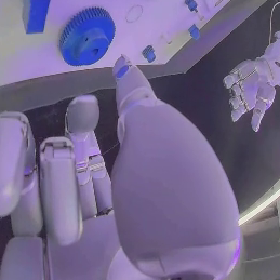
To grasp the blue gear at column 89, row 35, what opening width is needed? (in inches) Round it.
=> 2 inches.
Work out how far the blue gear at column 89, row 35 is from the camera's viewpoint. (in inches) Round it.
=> 5 inches.
